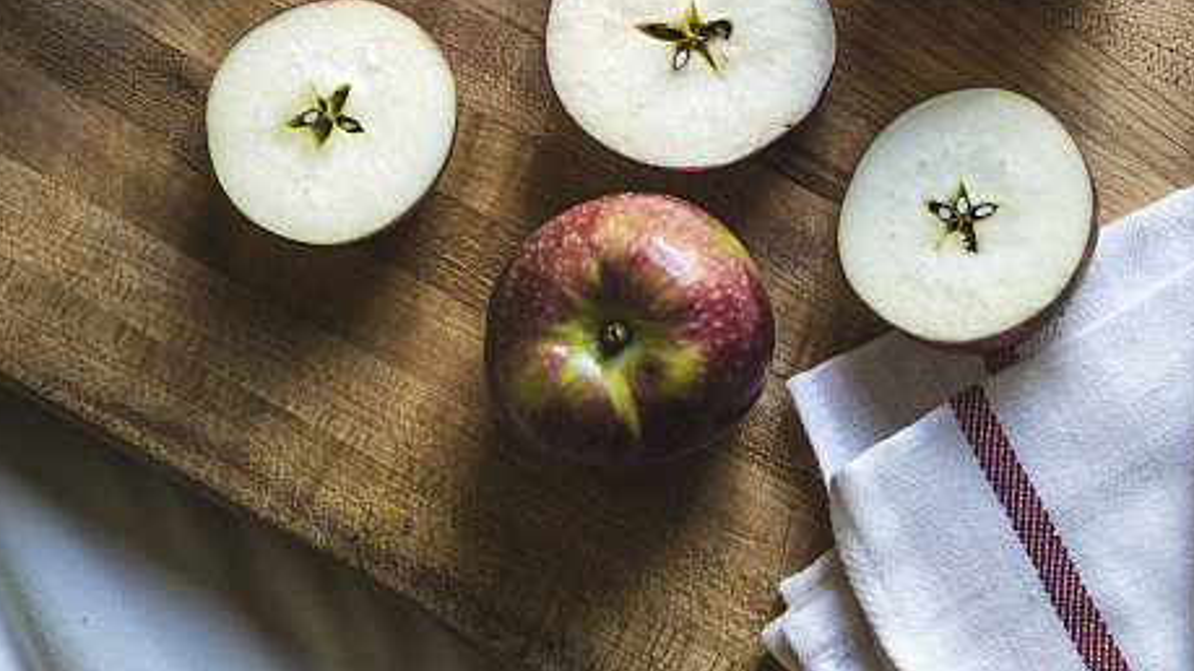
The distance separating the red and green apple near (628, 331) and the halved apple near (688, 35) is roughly 7.6 cm.
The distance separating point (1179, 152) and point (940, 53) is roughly 6.5 cm.
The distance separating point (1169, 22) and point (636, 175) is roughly 14.0 cm.
